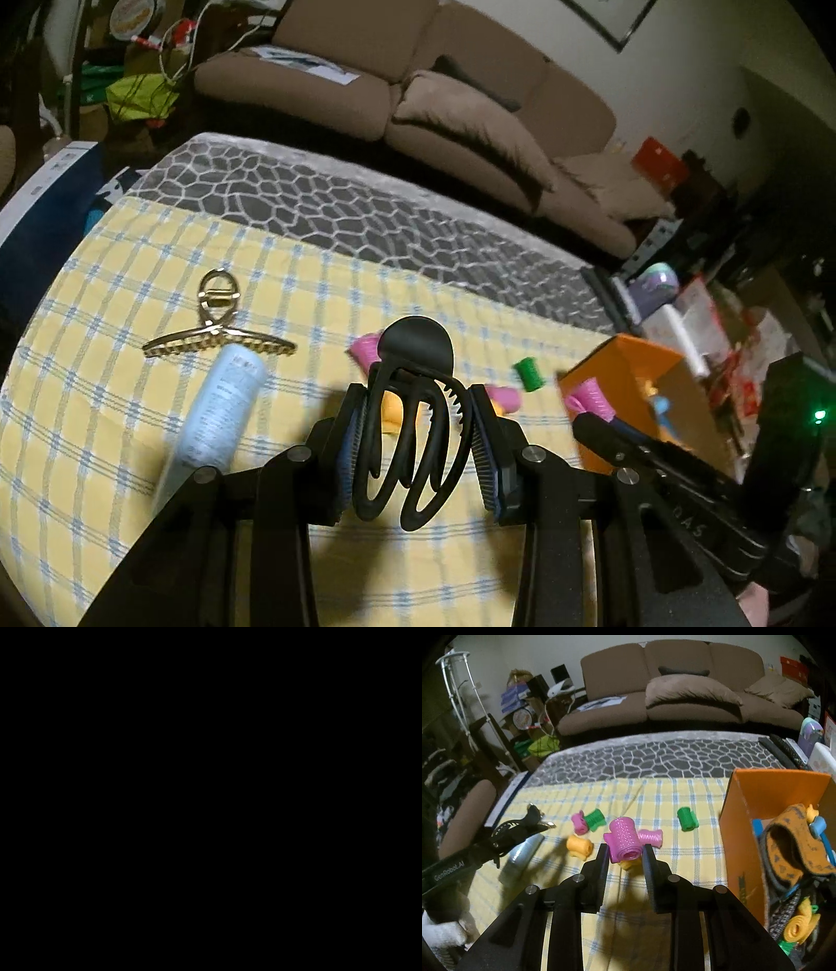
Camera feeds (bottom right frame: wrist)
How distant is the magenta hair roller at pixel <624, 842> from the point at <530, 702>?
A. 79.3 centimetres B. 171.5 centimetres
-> B
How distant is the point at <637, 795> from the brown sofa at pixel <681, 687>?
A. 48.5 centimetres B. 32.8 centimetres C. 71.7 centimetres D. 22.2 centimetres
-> C
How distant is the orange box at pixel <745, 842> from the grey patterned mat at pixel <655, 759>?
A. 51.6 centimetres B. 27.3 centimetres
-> B
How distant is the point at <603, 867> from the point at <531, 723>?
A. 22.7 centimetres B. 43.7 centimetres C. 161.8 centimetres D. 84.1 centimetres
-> C
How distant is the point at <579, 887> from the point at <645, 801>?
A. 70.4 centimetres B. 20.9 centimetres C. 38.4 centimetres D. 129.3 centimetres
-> B
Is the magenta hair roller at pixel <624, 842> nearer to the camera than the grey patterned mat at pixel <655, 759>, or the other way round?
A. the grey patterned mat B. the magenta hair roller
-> B
